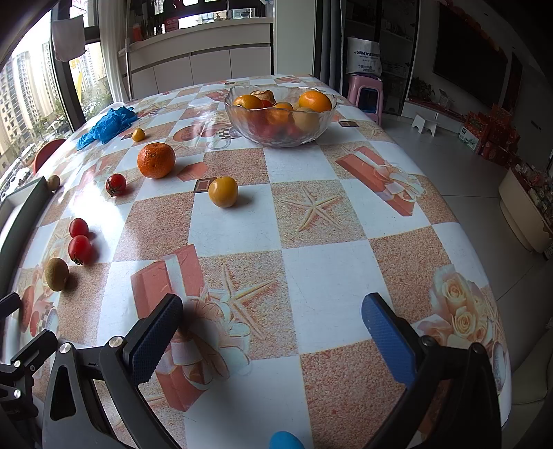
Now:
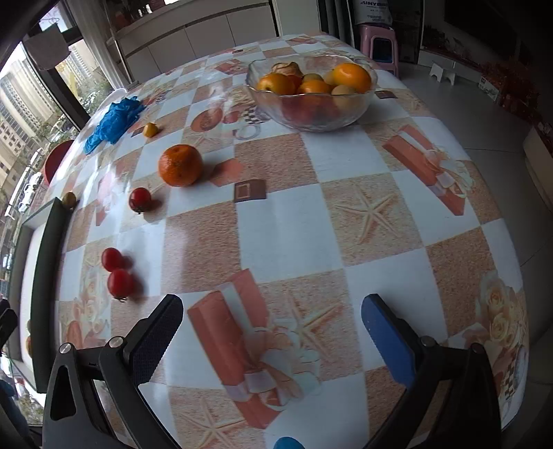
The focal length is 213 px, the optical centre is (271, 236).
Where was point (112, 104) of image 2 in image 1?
[111, 110]
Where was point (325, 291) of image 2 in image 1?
[261, 268]
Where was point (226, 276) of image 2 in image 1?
[172, 249]
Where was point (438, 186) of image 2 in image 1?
[386, 192]
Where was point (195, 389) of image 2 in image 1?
hidden
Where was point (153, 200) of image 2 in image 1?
[126, 187]
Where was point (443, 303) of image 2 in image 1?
[391, 291]
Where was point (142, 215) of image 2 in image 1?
[114, 198]
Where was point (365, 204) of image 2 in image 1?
[309, 201]
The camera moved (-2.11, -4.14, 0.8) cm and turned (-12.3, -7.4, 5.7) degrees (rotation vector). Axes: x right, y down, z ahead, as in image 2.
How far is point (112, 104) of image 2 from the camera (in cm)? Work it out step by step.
Same point in image 1: (111, 110)
Lens distortion: too large to triangulate
Depth by eye ≈ 28.5 cm
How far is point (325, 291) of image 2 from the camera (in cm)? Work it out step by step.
Same point in image 1: (261, 268)
Lens distortion: small
Corrected for the turn = (261, 268) rotated by (12.3, 7.4, -5.7) degrees = (290, 222)
Shift in y = 222 - 291 = -69 px
Pixels from centre = 222 - 236 = -14 px
Depth = (focal length * move down - pixels from centre * move ahead) / shift = (213 * (-4.14) - (-14) * 0.8) / (-69) = (-881.82 - (-11.2)) / (-69) = -870.62 / (-69) = 12.6 cm
